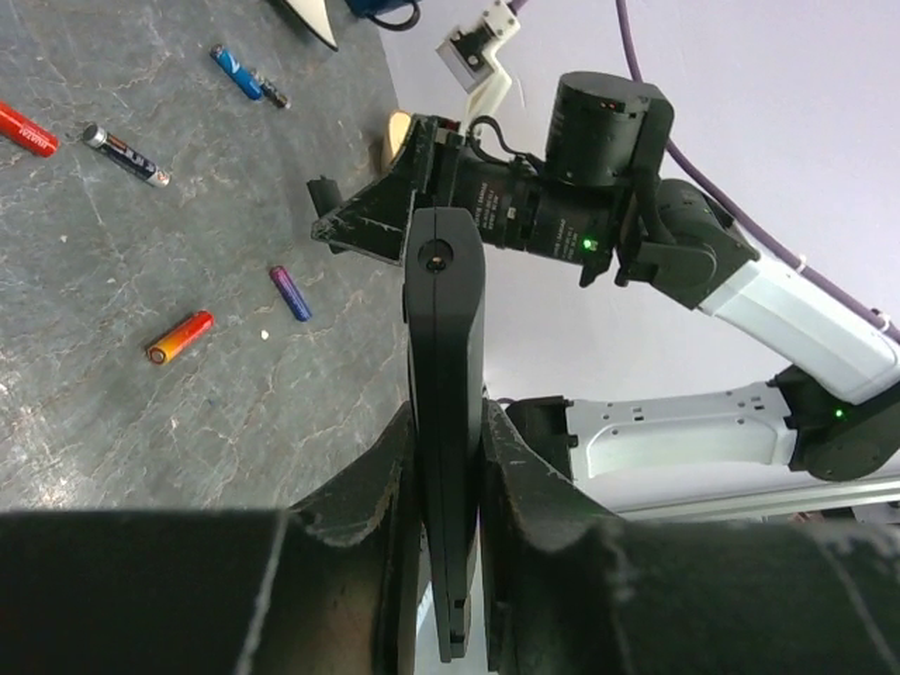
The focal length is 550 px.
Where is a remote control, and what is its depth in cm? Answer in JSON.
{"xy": [447, 310], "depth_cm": 8.8}
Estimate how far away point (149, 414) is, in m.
0.257
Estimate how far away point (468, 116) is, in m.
0.370
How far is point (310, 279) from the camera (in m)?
0.429
